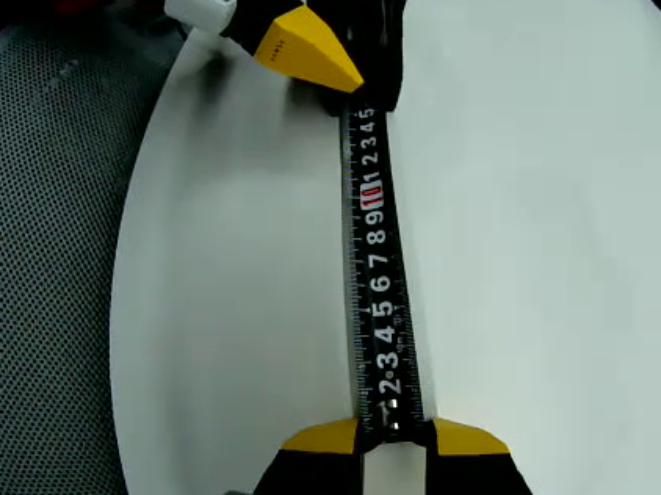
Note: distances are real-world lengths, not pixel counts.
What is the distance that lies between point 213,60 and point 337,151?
0.140 m

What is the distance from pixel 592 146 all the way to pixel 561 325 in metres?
0.108

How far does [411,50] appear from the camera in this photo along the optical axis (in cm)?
18.0

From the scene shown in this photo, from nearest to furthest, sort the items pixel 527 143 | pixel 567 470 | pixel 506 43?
pixel 567 470
pixel 527 143
pixel 506 43

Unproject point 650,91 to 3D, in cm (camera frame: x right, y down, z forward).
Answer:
(23.6, -12.7, 14.3)

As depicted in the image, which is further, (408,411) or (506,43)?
(506,43)

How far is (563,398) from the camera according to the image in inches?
4.27

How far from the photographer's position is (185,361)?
0.479 ft

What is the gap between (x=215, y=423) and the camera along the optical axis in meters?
0.134

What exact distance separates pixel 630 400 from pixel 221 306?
0.206m

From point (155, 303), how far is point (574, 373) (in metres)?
0.208

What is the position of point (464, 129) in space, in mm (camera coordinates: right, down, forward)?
(68, -63, 156)

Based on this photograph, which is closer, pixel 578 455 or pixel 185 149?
pixel 578 455

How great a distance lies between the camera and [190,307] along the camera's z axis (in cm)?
15.4

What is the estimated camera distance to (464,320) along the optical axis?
0.129 metres

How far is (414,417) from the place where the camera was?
10.3cm

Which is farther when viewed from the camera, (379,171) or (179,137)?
(179,137)

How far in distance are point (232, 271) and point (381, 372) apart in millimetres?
84

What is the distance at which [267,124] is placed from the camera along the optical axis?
17.9 centimetres

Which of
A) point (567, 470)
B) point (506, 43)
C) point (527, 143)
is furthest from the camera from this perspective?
point (506, 43)

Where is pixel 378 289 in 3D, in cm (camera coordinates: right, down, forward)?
(1.7, 1.5, 11.9)

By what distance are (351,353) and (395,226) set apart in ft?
0.171

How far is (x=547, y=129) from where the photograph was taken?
0.485 feet
